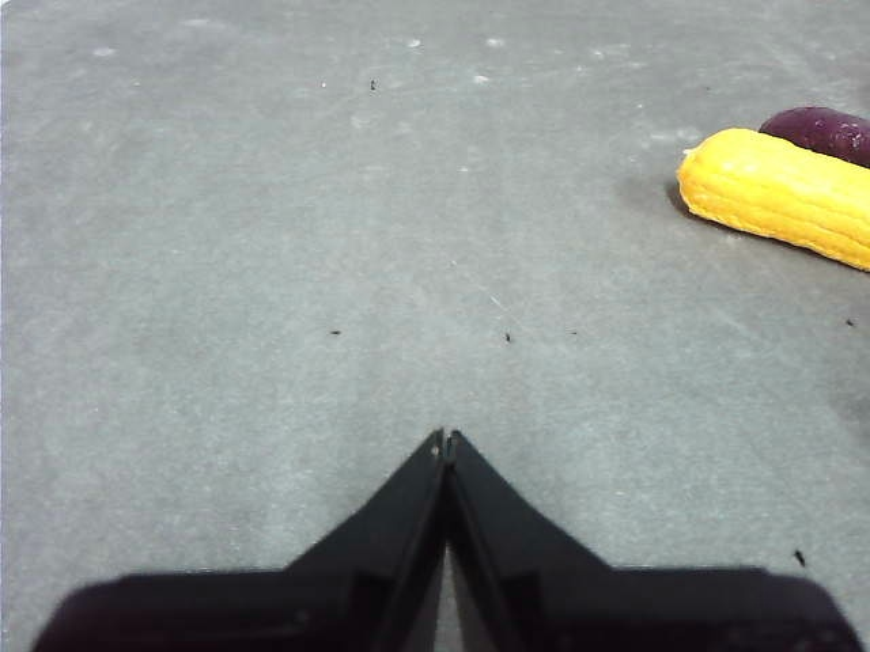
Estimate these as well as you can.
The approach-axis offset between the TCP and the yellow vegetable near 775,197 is 17.4 centimeters.
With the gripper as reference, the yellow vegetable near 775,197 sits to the right.
